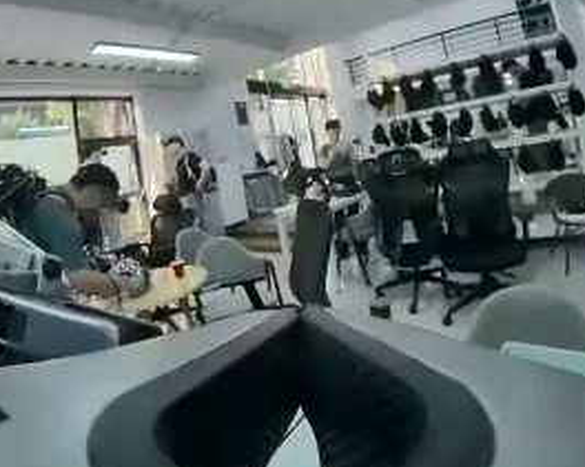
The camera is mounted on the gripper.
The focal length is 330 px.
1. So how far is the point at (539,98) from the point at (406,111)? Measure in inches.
48.8in
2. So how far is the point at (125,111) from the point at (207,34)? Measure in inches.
78.1in
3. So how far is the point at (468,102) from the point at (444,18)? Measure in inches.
200.4in
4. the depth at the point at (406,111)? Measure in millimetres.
3036mm
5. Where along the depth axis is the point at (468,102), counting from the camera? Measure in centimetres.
263.4cm
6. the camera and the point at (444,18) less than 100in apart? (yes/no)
No
